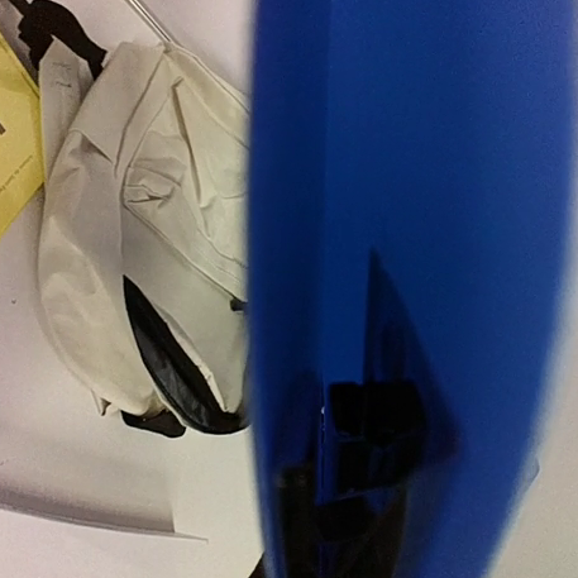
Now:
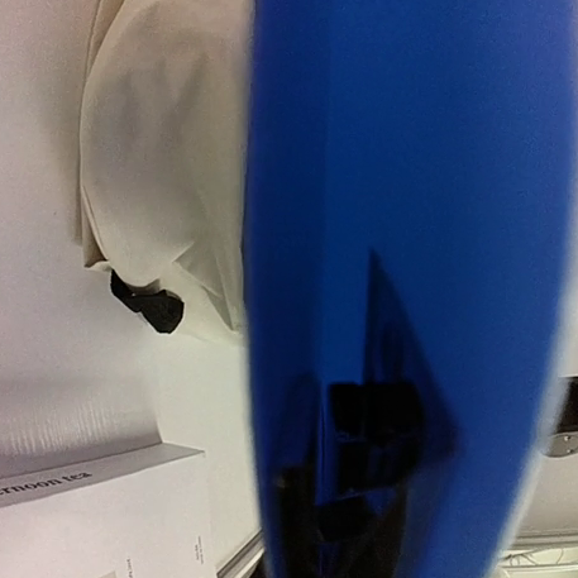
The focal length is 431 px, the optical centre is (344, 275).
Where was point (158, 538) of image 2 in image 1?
out of view
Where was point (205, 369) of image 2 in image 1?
[218, 483]
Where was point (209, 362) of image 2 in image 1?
[222, 478]
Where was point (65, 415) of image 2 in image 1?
[101, 483]
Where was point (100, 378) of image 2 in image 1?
[132, 465]
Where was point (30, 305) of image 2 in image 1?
[91, 396]
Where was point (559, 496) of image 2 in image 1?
out of view
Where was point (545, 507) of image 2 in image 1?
out of view
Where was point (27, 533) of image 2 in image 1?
[57, 545]
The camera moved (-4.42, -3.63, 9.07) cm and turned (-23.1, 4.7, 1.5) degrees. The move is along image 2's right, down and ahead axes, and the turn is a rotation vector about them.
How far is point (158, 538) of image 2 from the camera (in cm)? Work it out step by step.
Match in image 1: out of view, so can't triangulate
Depth by eye ≈ 23.4 cm
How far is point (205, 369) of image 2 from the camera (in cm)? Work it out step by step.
Match in image 1: (218, 483)
Lens distortion: too large to triangulate
Depth by eye ≈ 38.0 cm
